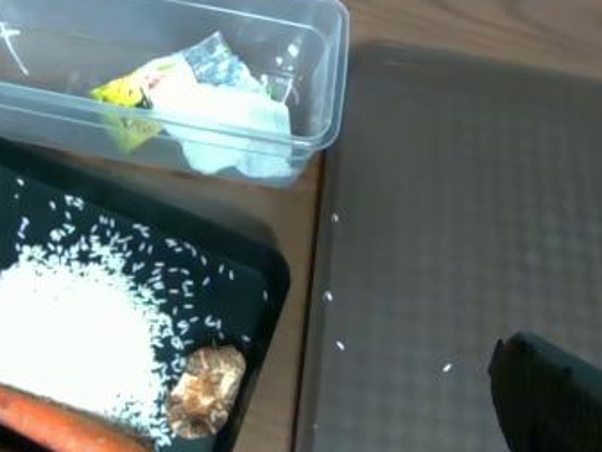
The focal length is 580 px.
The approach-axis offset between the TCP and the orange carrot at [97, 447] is 6.8in.
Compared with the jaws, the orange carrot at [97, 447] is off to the left.
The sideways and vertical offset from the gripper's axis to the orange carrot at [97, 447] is 3.1in left and 9.8in down.
